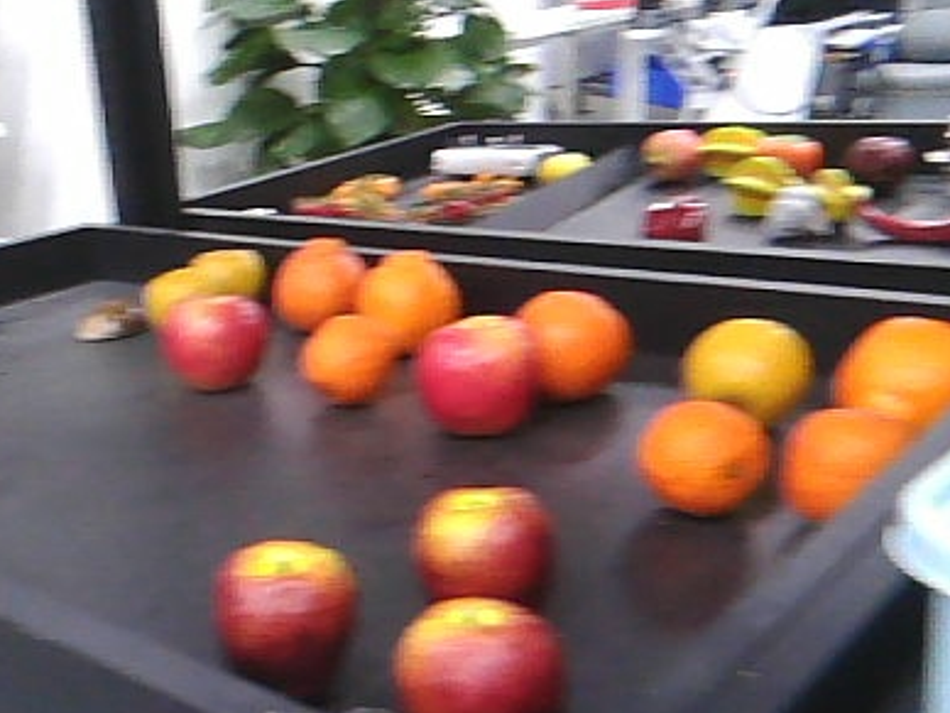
How far back from the lens is the pinker apple at 214,336?
1074 mm
How far back from the lens is the red-and-yellow apple at 476,368?
900 mm
How far back from the lens is the red apple at 285,594?
579 mm
how wide would u say the pinker apple at 214,336 is
95 mm
What's the grasp width for the red-and-yellow apple at 476,368?
92 mm
